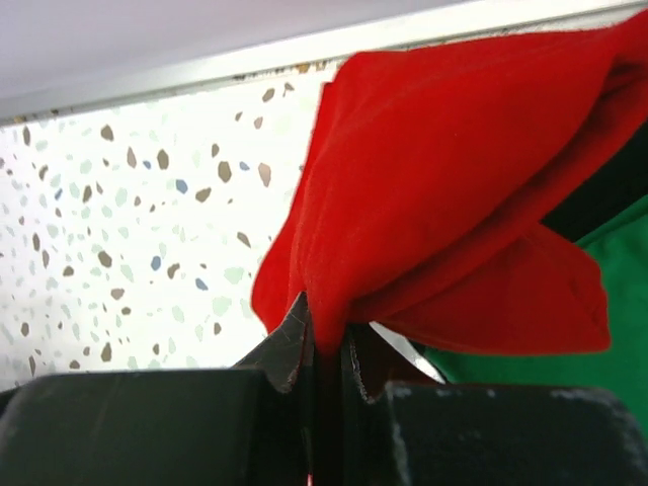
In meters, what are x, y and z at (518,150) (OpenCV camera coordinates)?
(0.047, -0.025, 0.099)

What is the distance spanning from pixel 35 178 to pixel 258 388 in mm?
523

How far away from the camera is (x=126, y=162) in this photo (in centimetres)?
38.5

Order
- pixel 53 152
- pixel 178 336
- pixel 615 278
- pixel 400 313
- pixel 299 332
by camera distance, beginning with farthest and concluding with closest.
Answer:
pixel 53 152 → pixel 178 336 → pixel 615 278 → pixel 400 313 → pixel 299 332

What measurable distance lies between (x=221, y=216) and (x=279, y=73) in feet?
0.42

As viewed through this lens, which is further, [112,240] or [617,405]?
[112,240]

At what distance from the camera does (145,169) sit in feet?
1.24

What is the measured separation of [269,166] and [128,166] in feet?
0.52

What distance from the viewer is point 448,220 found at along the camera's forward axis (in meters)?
0.11

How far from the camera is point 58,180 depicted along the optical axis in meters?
0.42

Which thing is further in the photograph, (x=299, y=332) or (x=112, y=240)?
(x=112, y=240)

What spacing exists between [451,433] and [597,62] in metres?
0.09

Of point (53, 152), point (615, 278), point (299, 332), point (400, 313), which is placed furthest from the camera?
point (53, 152)

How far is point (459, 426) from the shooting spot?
31mm

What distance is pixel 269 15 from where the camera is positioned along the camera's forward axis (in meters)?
0.29

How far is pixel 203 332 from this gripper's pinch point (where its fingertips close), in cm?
25.8

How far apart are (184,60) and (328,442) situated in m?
0.36

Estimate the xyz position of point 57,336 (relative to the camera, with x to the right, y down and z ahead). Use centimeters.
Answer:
(-31.7, 10.1, 45.4)

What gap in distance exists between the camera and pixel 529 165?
0.10m

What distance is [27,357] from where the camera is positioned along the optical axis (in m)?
0.48

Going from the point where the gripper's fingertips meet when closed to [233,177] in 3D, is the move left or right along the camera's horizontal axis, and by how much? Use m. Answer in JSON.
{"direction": "left", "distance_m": 0.083}

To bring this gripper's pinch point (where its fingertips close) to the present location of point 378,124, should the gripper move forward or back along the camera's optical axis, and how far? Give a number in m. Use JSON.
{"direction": "back", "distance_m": 0.030}

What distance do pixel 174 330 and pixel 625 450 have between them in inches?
15.73

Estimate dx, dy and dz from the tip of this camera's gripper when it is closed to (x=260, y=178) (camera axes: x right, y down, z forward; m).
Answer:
(-0.058, -0.076, 0.180)

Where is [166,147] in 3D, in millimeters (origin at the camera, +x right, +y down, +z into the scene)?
(-152, -94, 364)

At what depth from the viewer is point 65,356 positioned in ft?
1.49

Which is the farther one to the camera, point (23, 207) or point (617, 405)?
point (23, 207)
